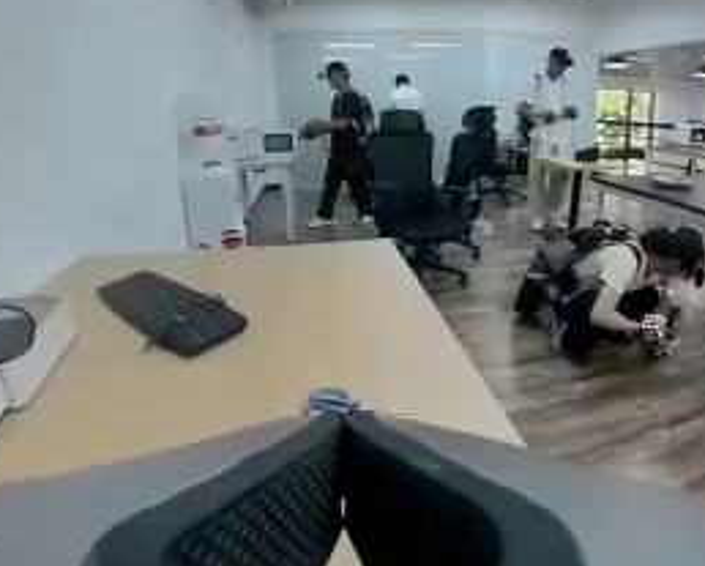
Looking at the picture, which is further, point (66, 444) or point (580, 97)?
point (580, 97)

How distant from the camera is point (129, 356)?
2.268 ft

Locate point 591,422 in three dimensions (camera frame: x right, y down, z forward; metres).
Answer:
(0.910, 0.561, 1.466)

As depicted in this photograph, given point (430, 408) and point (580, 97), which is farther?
point (580, 97)

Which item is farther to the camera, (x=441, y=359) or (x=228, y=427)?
(x=441, y=359)

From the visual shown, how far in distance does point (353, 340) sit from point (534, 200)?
11.419 ft

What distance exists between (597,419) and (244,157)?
3.062 meters

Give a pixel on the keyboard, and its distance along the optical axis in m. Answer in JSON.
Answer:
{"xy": [170, 307], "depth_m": 0.822}

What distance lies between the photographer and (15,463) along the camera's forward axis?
44.3cm

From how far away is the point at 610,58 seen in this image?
4597 mm

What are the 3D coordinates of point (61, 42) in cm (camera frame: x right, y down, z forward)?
(-90.1, -70.1, 96.8)

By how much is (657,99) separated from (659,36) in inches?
37.79

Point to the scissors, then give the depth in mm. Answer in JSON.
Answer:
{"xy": [329, 400], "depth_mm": 598}

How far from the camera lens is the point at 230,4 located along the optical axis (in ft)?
11.184

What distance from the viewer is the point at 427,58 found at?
4858mm

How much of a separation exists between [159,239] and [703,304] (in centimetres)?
313.7

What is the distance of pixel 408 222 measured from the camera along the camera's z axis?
8.259ft

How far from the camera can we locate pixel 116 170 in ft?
4.660

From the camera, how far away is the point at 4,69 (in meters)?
0.748
